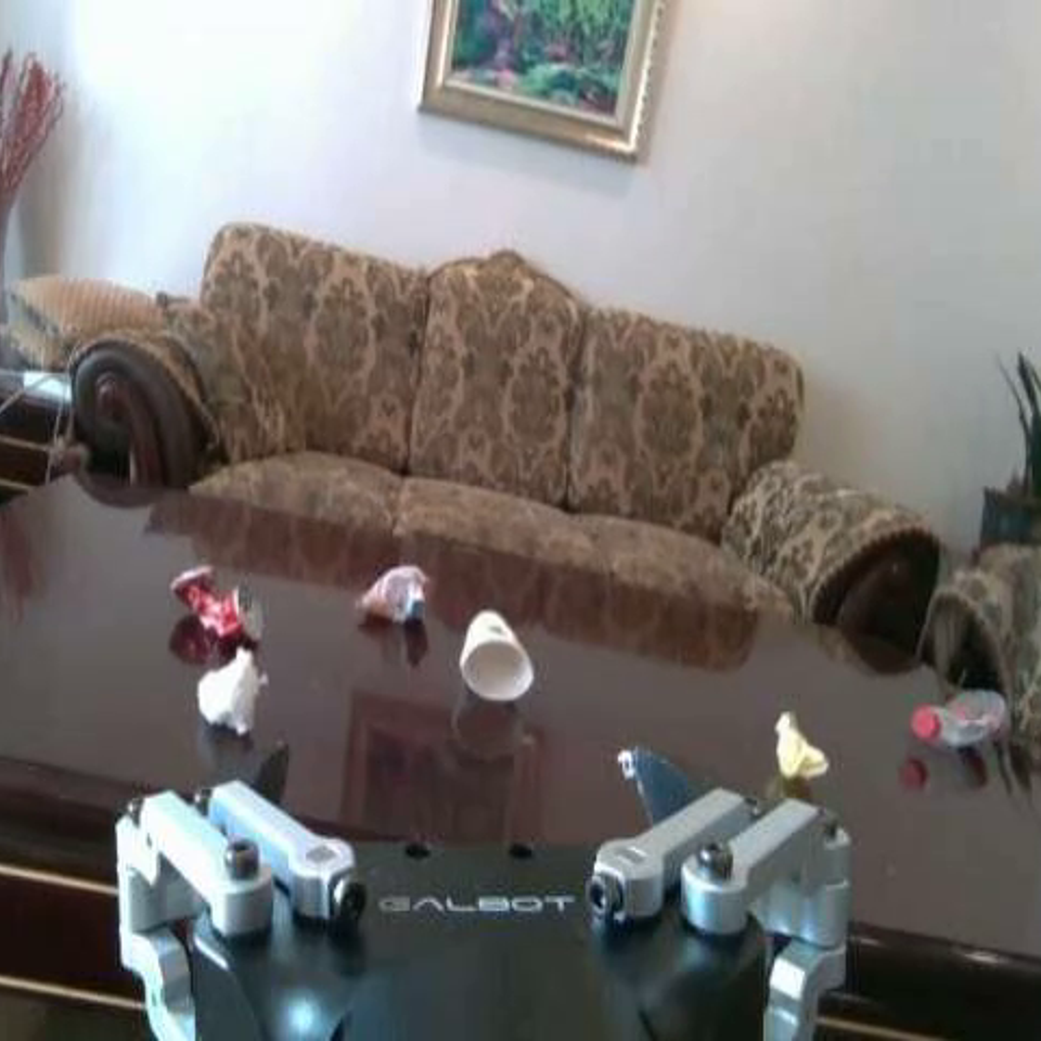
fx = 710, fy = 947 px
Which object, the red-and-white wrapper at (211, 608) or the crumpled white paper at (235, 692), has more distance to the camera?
The red-and-white wrapper.
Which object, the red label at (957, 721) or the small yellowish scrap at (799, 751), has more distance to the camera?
The red label.
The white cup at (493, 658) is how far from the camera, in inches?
About 33.8 in.
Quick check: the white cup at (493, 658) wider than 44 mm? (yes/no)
Yes.
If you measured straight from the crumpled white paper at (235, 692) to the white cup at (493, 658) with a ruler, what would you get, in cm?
About 32.2 cm.
